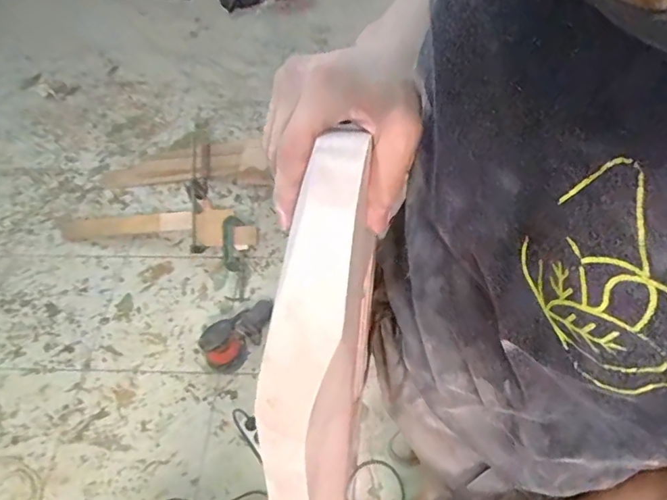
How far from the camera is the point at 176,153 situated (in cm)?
181.7

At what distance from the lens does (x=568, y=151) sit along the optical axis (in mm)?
189

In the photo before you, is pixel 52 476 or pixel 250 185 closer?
pixel 52 476

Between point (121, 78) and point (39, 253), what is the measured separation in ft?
3.027

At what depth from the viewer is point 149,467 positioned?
4.047 feet

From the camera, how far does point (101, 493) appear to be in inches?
47.17

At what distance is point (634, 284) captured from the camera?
17.9 centimetres

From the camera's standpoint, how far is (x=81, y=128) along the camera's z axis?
1925 millimetres

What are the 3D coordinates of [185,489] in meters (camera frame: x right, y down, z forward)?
(-0.363, 0.590, 1.206)

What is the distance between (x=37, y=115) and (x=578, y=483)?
2.177m

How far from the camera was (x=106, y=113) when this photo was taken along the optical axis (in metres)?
1.982

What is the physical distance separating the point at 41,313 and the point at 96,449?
0.467 metres

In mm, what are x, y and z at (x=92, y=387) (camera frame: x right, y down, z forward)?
(-660, 377, 1354)

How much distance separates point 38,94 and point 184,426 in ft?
4.966

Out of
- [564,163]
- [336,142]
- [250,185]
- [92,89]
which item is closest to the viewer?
[564,163]

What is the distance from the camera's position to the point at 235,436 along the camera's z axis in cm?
128.2

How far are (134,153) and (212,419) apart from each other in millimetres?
1057

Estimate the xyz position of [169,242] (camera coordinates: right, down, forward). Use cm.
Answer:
(-54.1, -2.3, 162.1)

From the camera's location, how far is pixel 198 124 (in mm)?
1925

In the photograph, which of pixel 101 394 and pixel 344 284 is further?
pixel 101 394

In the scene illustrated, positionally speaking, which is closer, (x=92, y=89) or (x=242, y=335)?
(x=242, y=335)

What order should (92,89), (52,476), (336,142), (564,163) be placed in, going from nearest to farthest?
1. (564,163)
2. (336,142)
3. (52,476)
4. (92,89)

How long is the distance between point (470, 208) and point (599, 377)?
106 millimetres
